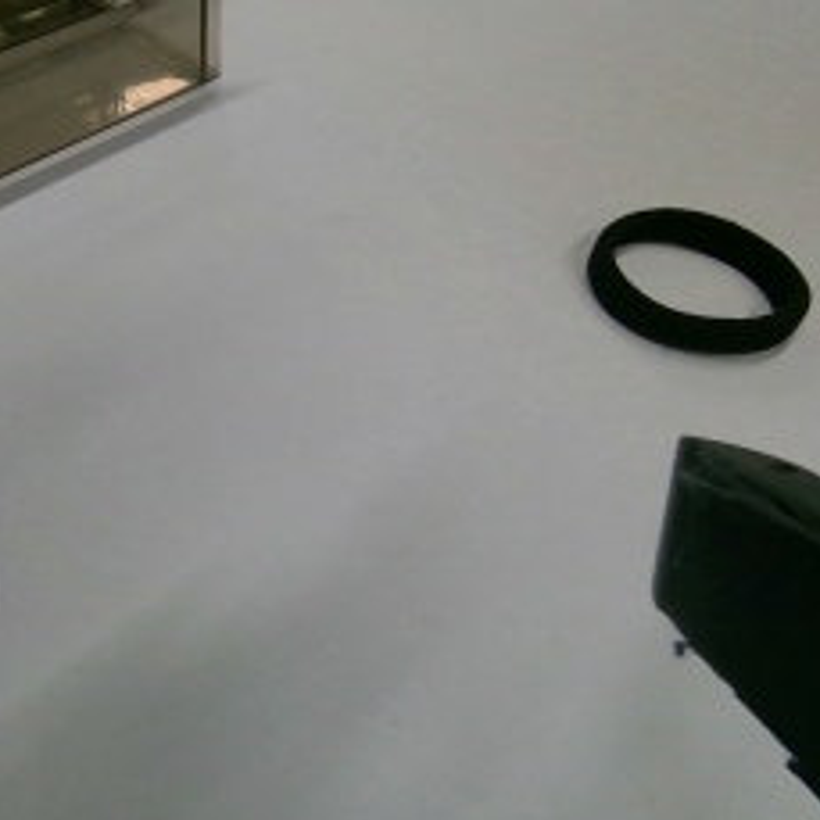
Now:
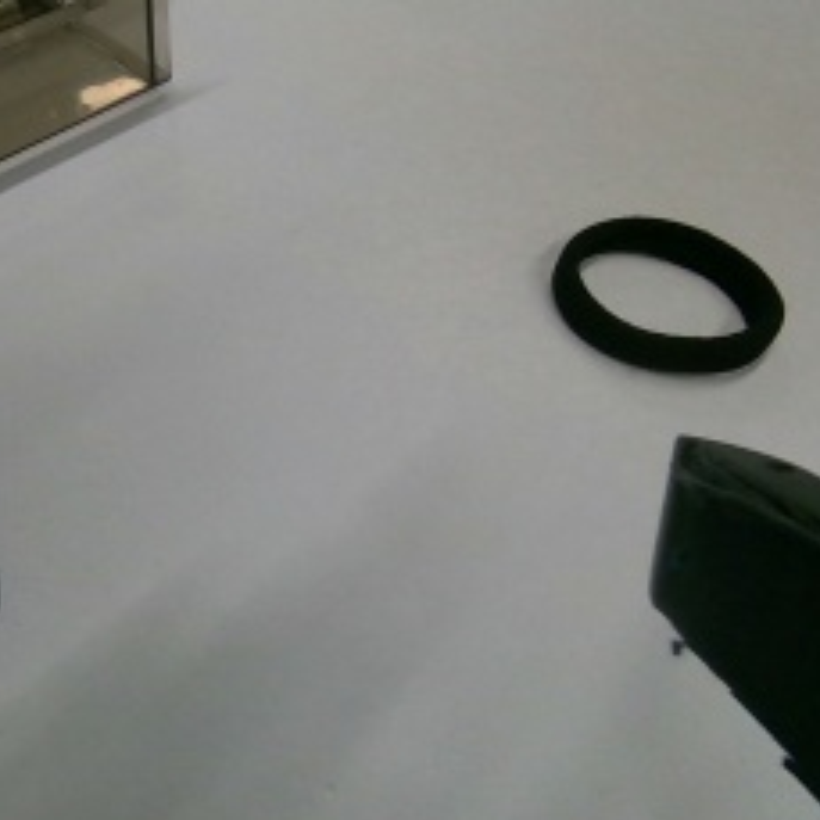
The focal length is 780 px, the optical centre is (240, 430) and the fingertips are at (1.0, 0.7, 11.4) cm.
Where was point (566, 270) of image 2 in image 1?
[601, 257]
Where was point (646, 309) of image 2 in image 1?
[678, 293]
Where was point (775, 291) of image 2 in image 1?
[800, 278]
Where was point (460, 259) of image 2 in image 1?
[498, 247]
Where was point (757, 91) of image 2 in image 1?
[777, 93]
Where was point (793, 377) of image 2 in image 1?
out of view
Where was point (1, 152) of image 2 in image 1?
[62, 141]
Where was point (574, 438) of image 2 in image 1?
[611, 412]
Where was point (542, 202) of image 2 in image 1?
[576, 195]
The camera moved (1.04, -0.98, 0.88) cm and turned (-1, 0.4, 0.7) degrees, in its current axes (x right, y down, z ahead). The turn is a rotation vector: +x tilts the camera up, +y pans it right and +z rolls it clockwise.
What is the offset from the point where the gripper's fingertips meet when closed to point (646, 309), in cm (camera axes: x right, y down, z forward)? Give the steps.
In image 1: (678, 293)
Lens distortion: small
Without the rotation = (678, 293) rotated by (1, -0.4, -0.7) degrees = (671, 274)
Disparity in y = 274 - 309 = -35 px
Pixels from centre = 274 - 430 = -156 px
Depth = (focal length · move down - pixels from centre · move ahead) / disparity = (780 · (-0.98) - (-156) · 0.88) / (-35) = (-764.4 - (-137.28)) / (-35) = -627.12 / (-35) = 17.9 cm
Right of the camera = (x - centre x) · depth / focal length = (646 - 240) · 17.9 / 780 = 9.3 cm
Down from the camera = (y - centre y) · depth / focal length = (309 - 430) · 17.9 / 780 = -2.8 cm
From the fingertips = (right, down, depth) - fingertips = (9.3, -2.8, 17.9) - (1.0, 0.7, 11.4) = (8.3, -3.5, 6.5) cm
Would the fingertips close on that exact spot? no
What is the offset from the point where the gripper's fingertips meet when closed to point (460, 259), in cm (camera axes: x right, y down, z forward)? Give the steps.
In image 1: (498, 247)
Lens distortion: small
Without the rotation = (498, 247) rotated by (1, -0.4, -0.7) degrees = (491, 230)
Disparity in x = 491 - 460 = 31 px
Pixels from centre = 491 - 240 = 251 px
Depth = (focal length · move right - pixels from centre · move ahead) / disparity = (780 · 1.04 - 251 · 0.88) / 31 = (811.2 - 220.88) / 31 = 590.32 / 31 = 19.0 cm
Right of the camera = (x - centre x) · depth / focal length = (460 - 240) · 19.0 / 780 = 5.4 cm
Down from the camera = (y - centre y) · depth / focal length = (259 - 430) · 19.0 / 780 = -4.2 cm
From the fingertips = (right, down, depth) - fingertips = (5.4, -4.2, 19.0) - (1.0, 0.7, 11.4) = (4.4, -4.9, 7.6) cm
Would the fingertips close on that exact spot? no
